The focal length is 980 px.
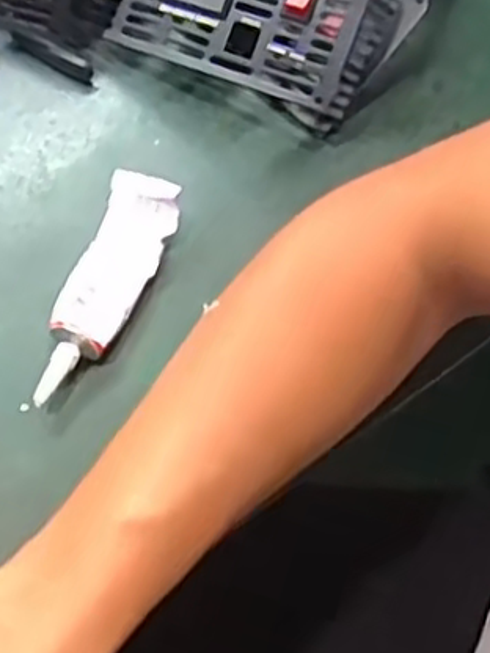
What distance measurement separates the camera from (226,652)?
0.57m

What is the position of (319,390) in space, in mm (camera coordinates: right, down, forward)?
(27, 23, 379)

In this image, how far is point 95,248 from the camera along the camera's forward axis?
17.68 inches

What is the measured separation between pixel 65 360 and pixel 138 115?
0.474 ft

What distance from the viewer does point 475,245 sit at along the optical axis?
37.3cm

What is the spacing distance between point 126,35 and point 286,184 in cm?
11.1

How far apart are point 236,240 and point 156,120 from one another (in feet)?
0.26

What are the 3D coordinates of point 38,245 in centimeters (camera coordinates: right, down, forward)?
(-9.9, -3.9, 46.2)

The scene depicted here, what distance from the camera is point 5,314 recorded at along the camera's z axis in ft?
1.47

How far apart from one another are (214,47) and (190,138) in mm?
48

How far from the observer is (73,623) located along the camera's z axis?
336mm

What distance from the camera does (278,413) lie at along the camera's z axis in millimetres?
375

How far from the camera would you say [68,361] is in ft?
1.40

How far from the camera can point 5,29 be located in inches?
19.35

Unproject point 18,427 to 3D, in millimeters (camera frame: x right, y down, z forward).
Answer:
(-99, 44, 427)

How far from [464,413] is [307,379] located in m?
0.40

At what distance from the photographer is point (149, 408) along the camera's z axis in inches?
14.95
